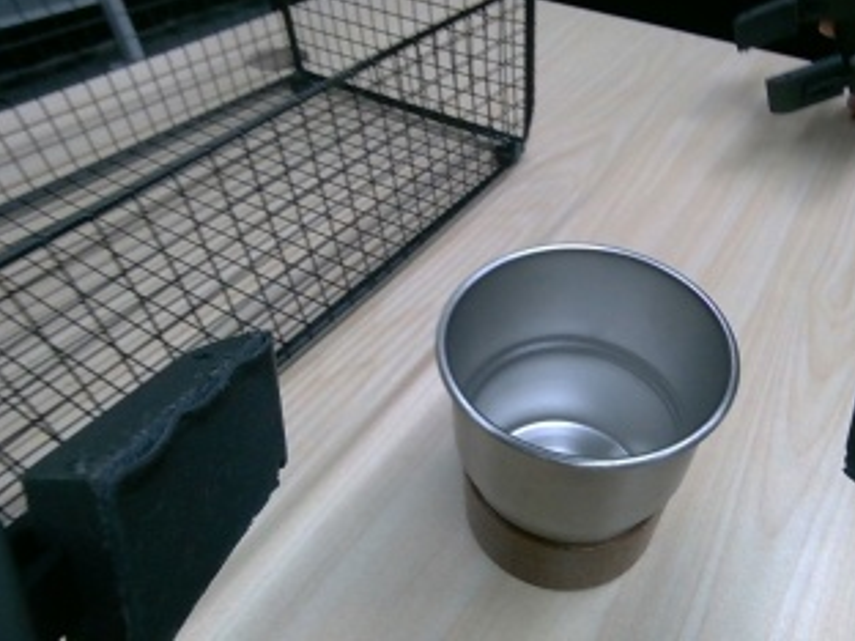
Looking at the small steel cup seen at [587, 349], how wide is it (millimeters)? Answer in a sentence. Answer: The true width of the small steel cup seen at [587, 349] is 74 millimeters.
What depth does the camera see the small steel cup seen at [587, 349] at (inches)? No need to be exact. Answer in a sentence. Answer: From the lens, the small steel cup seen at [587, 349] is about 8 inches away.
